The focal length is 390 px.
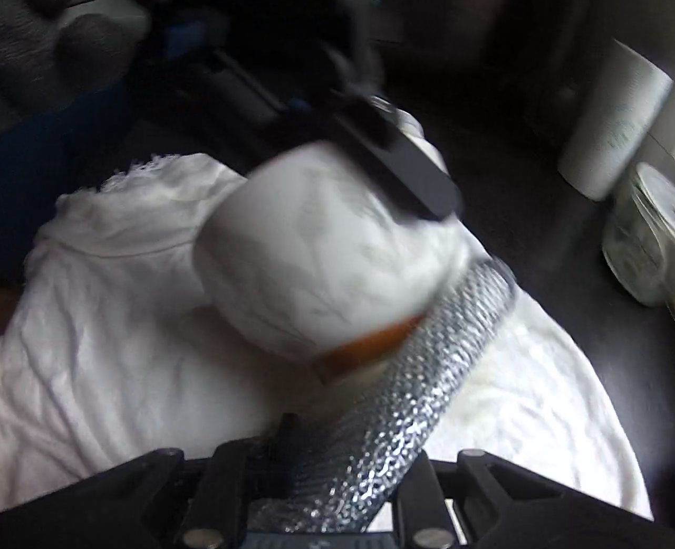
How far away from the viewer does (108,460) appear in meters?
0.13

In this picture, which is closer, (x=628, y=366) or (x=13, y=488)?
(x=13, y=488)

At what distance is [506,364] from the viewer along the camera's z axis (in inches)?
7.80

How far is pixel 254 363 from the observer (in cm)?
17.6

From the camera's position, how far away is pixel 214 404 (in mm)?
159

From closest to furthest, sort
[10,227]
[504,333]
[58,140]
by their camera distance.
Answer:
1. [504,333]
2. [58,140]
3. [10,227]

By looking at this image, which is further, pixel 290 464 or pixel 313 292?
pixel 313 292

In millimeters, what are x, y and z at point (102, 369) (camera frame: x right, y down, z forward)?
(-112, 42, 159)

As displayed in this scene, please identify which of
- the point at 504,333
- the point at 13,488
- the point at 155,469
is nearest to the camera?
the point at 155,469

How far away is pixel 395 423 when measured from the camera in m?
0.09

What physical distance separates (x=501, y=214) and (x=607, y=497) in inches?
8.65

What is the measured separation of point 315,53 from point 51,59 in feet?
0.25

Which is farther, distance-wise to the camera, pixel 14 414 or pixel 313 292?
pixel 14 414

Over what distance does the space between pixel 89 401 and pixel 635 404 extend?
1.056ft

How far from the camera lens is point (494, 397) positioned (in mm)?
184

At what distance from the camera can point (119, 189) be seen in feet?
0.79

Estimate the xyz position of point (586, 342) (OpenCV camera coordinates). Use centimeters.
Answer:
(16.8, 4.0, 22.4)

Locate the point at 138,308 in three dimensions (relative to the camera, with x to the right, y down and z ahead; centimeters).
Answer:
(-10.2, 1.5, 18.4)

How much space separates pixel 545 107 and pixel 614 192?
0.14 meters

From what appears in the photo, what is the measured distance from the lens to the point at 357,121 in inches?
3.97

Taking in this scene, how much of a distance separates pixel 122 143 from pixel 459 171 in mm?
289

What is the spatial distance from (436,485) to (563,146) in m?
0.47

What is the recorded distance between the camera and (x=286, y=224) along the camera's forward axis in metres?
0.11
